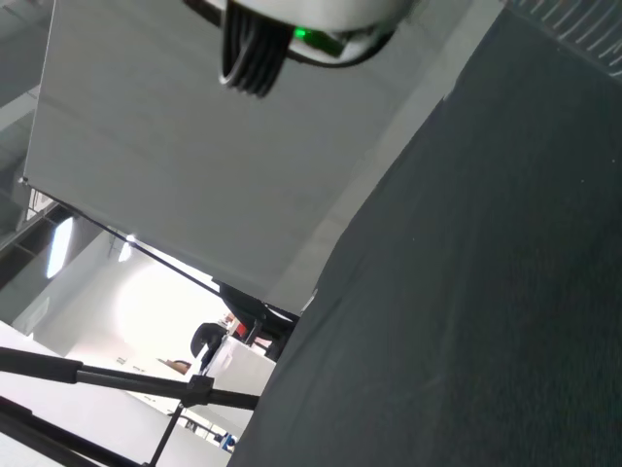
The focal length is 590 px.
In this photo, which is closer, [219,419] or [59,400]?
[59,400]

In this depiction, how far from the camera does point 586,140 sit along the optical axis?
0.25 meters

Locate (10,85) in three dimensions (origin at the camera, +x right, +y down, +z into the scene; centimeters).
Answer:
(-262.4, -129.4, 518.5)

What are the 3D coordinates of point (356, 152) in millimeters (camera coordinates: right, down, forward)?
(91, -176, 1263)

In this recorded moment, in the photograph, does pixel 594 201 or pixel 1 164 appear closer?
pixel 594 201

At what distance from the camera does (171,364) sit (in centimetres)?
639.5

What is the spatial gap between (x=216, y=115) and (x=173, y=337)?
5.71 meters

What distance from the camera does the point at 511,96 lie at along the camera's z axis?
0.42m

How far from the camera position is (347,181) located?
4.333 ft

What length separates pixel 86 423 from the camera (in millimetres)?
2159

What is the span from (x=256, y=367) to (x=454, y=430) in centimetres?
259.0

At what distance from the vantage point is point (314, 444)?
37.3 centimetres

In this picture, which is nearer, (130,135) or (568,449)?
(568,449)

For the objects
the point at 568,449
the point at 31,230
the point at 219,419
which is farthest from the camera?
the point at 31,230

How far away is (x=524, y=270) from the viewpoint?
0.23m

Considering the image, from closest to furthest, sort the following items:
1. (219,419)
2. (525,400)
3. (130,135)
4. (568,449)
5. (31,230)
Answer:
(568,449)
(525,400)
(130,135)
(219,419)
(31,230)

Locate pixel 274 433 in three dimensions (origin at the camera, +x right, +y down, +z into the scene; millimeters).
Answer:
(-34, 175, 524)

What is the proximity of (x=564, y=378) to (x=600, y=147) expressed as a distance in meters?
0.11

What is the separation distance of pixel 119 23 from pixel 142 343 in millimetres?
5793

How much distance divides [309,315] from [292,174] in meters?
0.64

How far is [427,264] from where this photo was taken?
0.37 metres

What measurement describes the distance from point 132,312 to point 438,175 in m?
6.63

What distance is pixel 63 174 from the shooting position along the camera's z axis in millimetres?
1605
